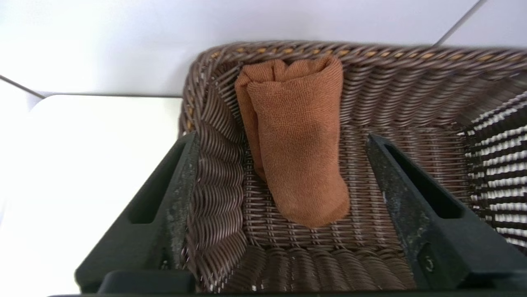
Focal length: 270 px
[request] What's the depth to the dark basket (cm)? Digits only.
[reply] 22.8
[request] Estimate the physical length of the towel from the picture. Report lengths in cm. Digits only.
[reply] 12.7
